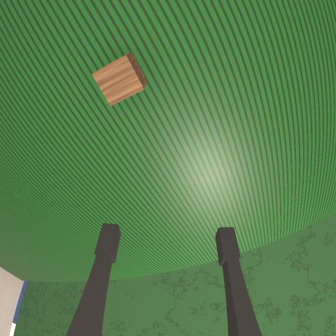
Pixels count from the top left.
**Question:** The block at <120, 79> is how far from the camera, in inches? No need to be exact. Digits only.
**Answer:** 6

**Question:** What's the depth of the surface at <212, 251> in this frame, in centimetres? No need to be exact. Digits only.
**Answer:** 42

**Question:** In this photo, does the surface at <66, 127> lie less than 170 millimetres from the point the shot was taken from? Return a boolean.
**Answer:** False

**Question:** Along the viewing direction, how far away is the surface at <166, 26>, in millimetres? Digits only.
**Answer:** 164

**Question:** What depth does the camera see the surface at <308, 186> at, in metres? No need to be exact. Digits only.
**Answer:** 0.31

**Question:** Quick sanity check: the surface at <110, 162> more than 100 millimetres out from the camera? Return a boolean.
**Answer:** True

